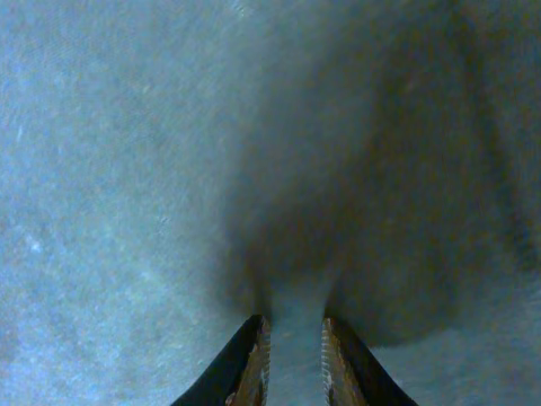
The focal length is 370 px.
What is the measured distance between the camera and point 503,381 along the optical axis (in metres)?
0.090

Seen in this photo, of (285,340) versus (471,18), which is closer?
(471,18)

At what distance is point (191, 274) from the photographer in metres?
0.107

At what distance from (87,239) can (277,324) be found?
0.063 meters

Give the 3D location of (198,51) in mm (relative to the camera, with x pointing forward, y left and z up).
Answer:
(85, 16, 35)

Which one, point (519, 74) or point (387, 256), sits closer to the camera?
point (519, 74)

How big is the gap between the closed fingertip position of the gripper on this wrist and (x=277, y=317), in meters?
0.010

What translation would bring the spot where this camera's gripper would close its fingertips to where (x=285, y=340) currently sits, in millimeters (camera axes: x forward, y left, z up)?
(11, 2, -5)

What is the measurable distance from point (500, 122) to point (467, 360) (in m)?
0.061

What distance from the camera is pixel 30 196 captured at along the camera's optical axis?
0.376 feet

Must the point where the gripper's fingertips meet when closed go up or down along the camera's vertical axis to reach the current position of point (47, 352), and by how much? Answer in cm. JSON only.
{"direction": "down", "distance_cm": 1.9}

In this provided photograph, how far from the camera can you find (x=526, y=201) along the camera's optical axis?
0.075 meters

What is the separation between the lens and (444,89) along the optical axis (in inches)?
2.86

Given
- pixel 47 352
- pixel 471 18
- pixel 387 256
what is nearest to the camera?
pixel 471 18

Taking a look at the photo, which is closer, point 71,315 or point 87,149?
point 87,149

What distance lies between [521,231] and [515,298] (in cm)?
1.7

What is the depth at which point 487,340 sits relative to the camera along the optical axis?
0.288 feet

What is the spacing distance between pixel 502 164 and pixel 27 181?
127 millimetres

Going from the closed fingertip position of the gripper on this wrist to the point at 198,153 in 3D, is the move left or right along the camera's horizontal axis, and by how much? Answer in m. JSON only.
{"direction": "left", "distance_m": 0.024}

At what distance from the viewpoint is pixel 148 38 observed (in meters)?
0.088

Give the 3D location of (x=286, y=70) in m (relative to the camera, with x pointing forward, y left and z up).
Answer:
(0.081, -0.004, 0.029)

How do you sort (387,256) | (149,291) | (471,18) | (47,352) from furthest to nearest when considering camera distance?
(47,352)
(149,291)
(387,256)
(471,18)

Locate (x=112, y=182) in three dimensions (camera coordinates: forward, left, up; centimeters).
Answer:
(10.5, 4.4, 0.6)

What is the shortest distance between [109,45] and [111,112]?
1.6cm

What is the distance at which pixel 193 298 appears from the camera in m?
0.110

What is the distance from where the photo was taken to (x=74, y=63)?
0.096m

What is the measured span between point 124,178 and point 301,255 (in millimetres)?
53
